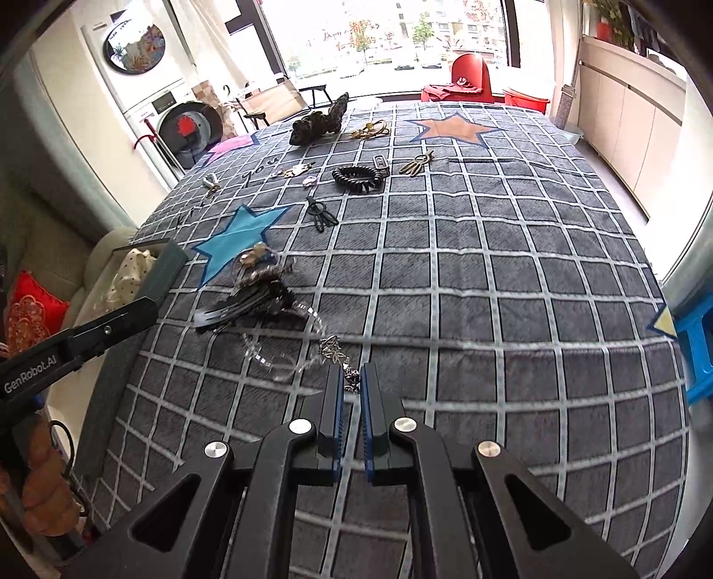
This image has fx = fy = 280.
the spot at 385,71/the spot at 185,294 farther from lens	The spot at 385,71
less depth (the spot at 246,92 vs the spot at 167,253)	The spot at 167,253
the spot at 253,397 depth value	0.17 m
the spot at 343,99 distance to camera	0.34 m
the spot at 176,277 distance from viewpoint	0.27 m
